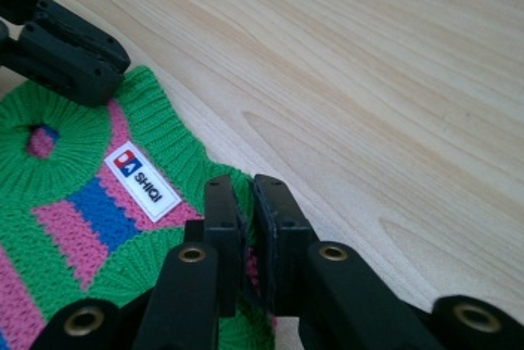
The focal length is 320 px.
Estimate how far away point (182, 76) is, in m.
0.172
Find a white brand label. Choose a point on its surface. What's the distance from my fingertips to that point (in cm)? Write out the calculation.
Where the fingertips would meet: pixel (240, 197), depth ≈ 11.2 cm
White brand label: pixel (151, 191), depth ≈ 13.1 cm
Forward = object depth - fingertip depth = 13.1 - 11.2 = 1.9 cm
Right of the fingertips ≈ -3.5 cm
Down from the fingertips ≈ -0.1 cm
Total distance = √(forward² + right² + down²) = √(1.9² + (-3.5)² + (-0.1)²) = 4.0 cm
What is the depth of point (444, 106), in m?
0.151
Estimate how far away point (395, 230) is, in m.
0.126
